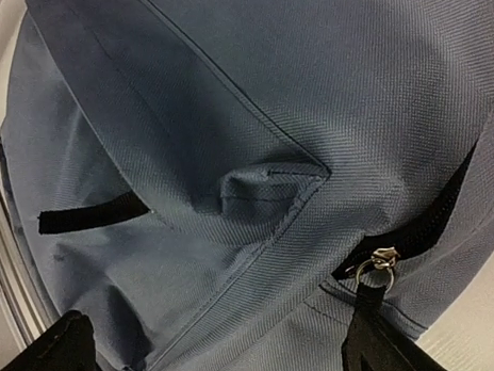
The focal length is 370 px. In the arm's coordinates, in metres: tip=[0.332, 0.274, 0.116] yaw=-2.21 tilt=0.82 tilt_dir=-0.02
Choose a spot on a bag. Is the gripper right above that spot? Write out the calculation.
Bag: pixel (282, 97)
Where the gripper would land: (288, 298)
Offset right in the image: about -0.005 m
Offset up in the image: about 0.080 m
Image right, in the arm's axes = (cos(yaw), sin(yaw)) = (cos(-2.21), sin(-2.21)) = (-0.597, -0.803)
Image up, in the arm's axes = (-sin(yaw), cos(yaw)) = (0.803, -0.597)
Move = offset right * image right + offset up * image up = -0.005 * (-0.597, -0.803) + 0.080 * (0.803, -0.597) = (0.067, -0.044) m
Goal = tip + move = (0.332, 0.274) + (0.067, -0.044) = (0.399, 0.230) m
Distance to move = sqrt(0.067^2 + (-0.044)^2) = 0.080 m
Lined up (within 0.02 m)? 0.080 >= 0.02, so no
